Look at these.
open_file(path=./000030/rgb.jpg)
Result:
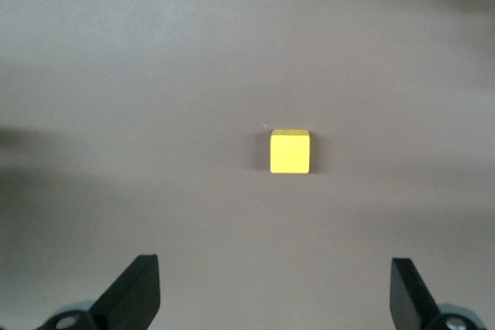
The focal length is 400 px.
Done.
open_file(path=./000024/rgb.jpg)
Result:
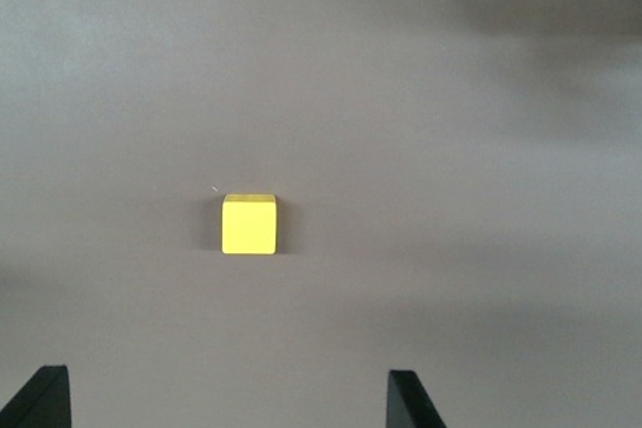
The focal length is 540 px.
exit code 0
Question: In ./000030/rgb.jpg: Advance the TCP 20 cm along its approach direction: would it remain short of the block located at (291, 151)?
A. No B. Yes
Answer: B

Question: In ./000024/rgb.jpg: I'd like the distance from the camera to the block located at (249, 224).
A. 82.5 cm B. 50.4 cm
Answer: B

